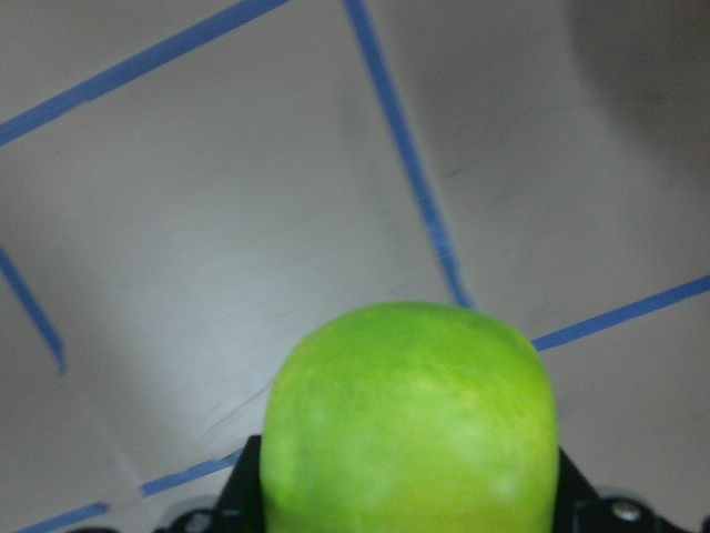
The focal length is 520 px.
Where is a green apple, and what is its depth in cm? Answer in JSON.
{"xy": [411, 422], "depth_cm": 11.6}
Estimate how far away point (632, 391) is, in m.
0.324
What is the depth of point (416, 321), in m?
0.135
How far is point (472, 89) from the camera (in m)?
0.269
